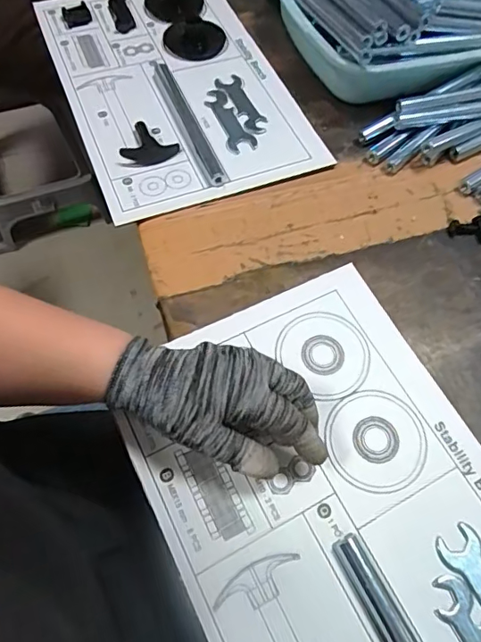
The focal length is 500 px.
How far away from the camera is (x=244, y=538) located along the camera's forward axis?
1.080 ft

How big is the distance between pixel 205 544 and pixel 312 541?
0.069 m

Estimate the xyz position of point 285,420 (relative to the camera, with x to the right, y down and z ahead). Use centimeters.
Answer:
(2.8, 6.1, 31.1)

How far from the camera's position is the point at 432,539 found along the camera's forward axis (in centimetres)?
33.1

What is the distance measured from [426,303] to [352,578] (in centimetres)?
22.1

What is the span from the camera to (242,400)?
30.7cm

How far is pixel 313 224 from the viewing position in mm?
458

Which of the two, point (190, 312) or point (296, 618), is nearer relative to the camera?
point (296, 618)

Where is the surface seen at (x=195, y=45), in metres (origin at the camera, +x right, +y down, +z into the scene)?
(-0.050, -0.316, 0.563)

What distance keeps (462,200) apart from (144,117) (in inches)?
12.94

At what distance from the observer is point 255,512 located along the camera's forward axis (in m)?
0.337

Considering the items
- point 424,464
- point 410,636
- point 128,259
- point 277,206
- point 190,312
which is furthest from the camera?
point 128,259

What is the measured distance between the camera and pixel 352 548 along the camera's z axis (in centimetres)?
32.7

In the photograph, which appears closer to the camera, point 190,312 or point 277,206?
point 190,312

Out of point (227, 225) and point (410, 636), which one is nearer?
point (410, 636)

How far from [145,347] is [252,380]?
7.3 centimetres

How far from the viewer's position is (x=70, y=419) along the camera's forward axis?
0.470m

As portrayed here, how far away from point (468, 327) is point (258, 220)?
0.671ft

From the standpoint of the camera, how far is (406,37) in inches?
18.78

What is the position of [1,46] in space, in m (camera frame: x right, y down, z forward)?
(-0.370, -0.426, 0.778)

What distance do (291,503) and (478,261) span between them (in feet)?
0.897

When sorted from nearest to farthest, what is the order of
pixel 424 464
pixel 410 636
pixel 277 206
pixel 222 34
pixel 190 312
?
pixel 410 636, pixel 424 464, pixel 190 312, pixel 277 206, pixel 222 34

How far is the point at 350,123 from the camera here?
1.703 ft
